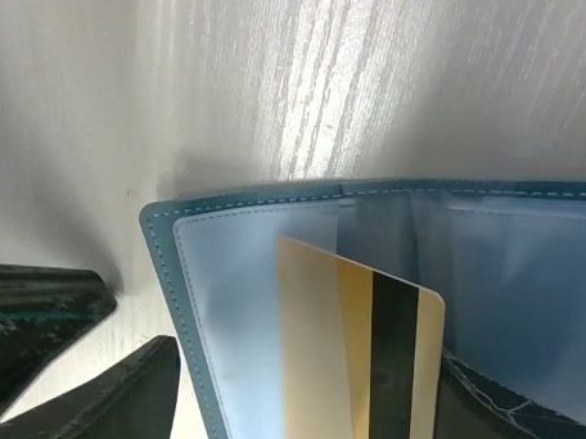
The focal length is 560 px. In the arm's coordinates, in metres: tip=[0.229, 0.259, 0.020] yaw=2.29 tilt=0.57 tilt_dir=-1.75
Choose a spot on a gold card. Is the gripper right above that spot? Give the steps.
Gold card: at (361, 318)
Spot straight below the gripper: (294, 340)
Error right in the image ≈ 0.020 m
Error up in the image ≈ 0.016 m
Image right, in the arm's axes = (cos(yaw), sin(yaw)) = (cos(2.29), sin(2.29)) = (-0.659, 0.752)
Image up, in the arm's axes = (-sin(yaw), cos(yaw)) = (-0.752, -0.659)
Move = error right × image right + error up × image up = 0.020 × (-0.659, 0.752) + 0.016 × (-0.752, -0.659) = (-0.025, 0.004) m
Target = tip + move = (0.229, 0.259) + (-0.025, 0.004) = (0.204, 0.263) m
Distance to move = √((-0.025)² + 0.004²) = 0.025 m
Lined up (within 0.02 m)? 0.025 ≥ 0.02, so no
